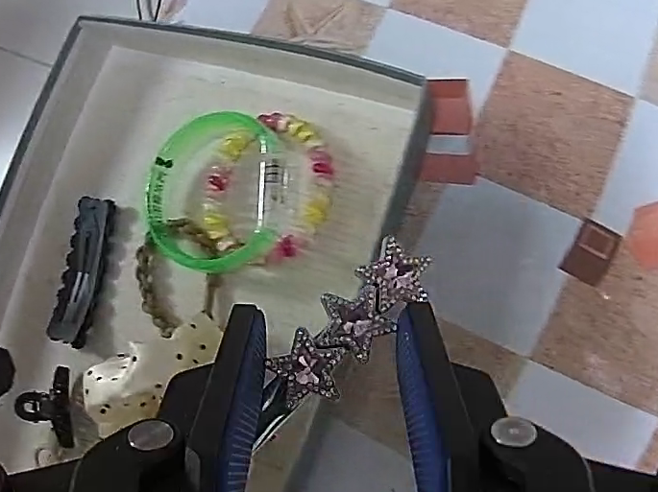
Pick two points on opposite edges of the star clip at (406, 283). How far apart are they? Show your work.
True size ≈ 1.5 cm
Edges: (377, 256), (424, 300)
Apparent size = sqrt((424 - 377)^2 + (300 - 256)^2) = 64 px
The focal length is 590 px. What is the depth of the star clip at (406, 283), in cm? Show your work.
Depth = focal length * true size / apparent size = 590 * 1.5 / 64 = 13.8 cm
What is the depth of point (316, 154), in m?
0.276
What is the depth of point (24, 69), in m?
1.178
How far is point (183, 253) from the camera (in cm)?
26.9
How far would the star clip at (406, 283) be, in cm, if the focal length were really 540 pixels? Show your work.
Depth = focal length * true size / apparent size = 540 * 1.5 / 64 = 12.7 cm
